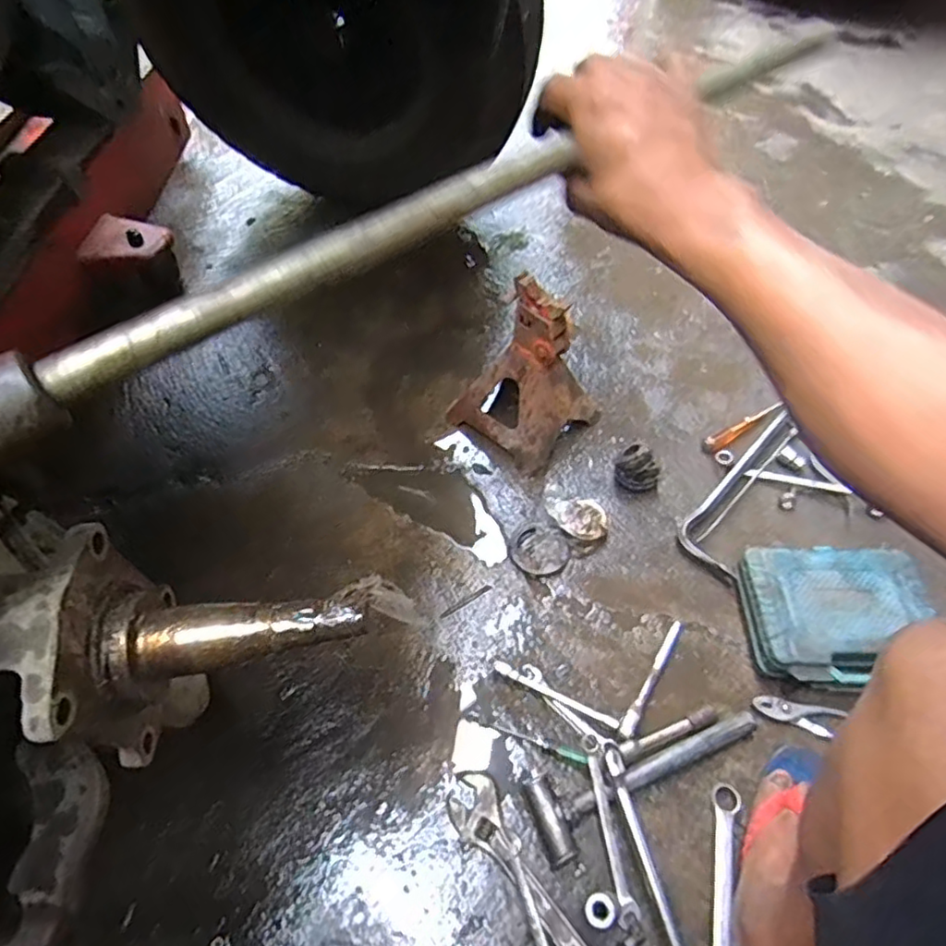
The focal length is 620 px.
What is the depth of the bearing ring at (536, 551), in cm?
93.5
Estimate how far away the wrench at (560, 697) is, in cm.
81.8
